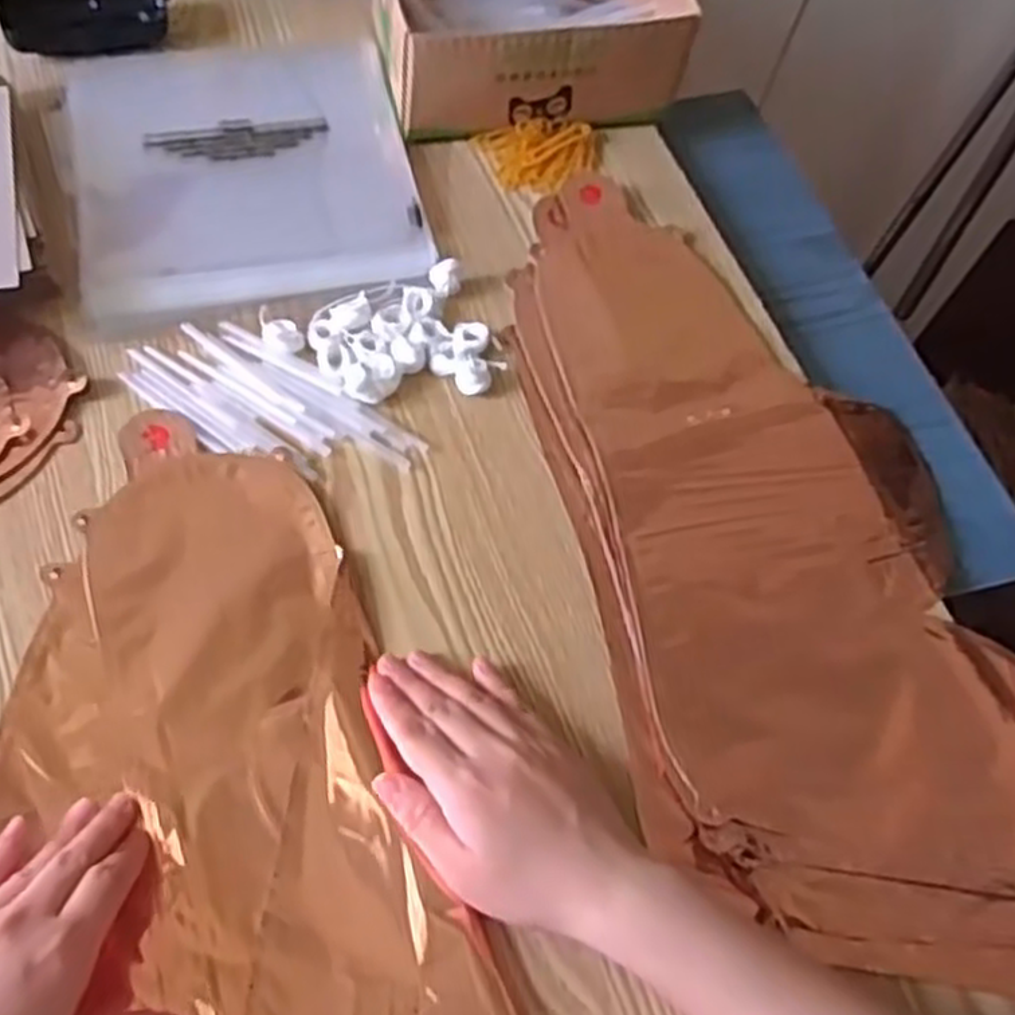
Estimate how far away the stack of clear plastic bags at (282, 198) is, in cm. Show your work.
Edge pixels: (73, 191), (419, 191)
Physical size: about 21.3 cm
Apparent size = 419 - 73 = 346 px
Focal length: about 990 px
Distance = focal length * physical size / apparent size = 990 * 21.3 / 346 = 60.9 cm
